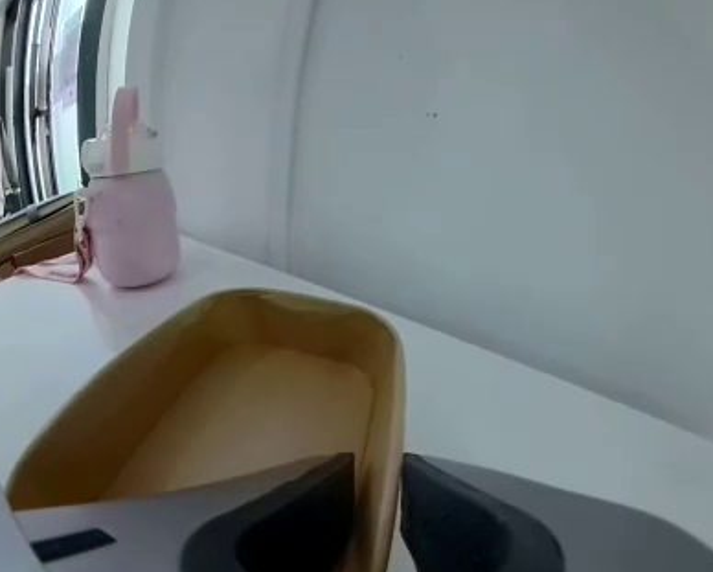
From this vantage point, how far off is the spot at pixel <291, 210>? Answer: 377 mm
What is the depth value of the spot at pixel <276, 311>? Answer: 157 mm
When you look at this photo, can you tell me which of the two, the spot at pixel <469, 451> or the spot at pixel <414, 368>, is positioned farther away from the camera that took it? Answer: The spot at pixel <414, 368>
